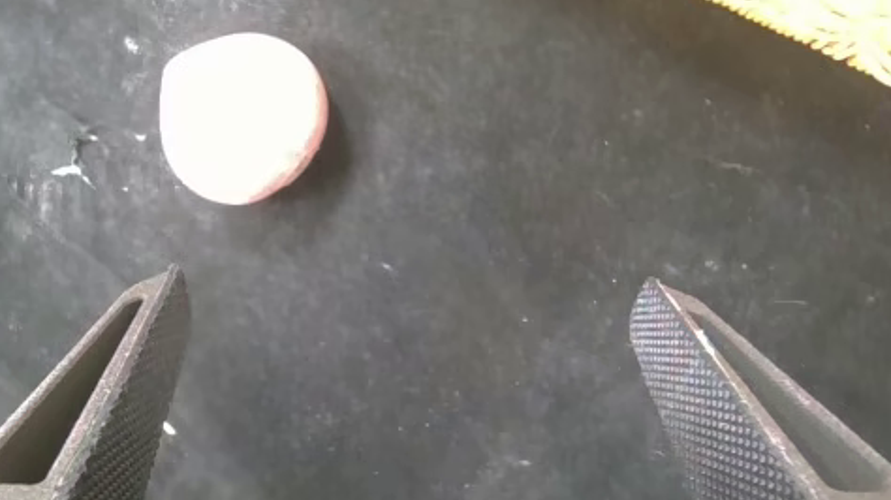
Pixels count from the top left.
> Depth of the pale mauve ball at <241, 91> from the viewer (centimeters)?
It's 23.8 centimeters away.
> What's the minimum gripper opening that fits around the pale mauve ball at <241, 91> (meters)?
Roughly 0.070 meters.
